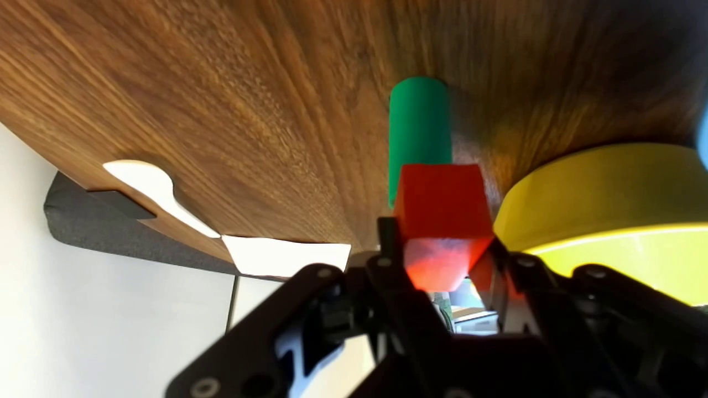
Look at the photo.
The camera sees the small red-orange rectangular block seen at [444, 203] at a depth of 5.5 in.
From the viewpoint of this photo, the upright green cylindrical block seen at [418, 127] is 7.0 in away.
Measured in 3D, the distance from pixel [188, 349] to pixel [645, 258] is 65.1 in.
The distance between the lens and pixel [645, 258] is 12.3 in.
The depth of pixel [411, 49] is 7.0 in.
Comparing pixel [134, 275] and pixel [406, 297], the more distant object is pixel [134, 275].
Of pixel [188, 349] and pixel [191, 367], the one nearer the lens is pixel [191, 367].
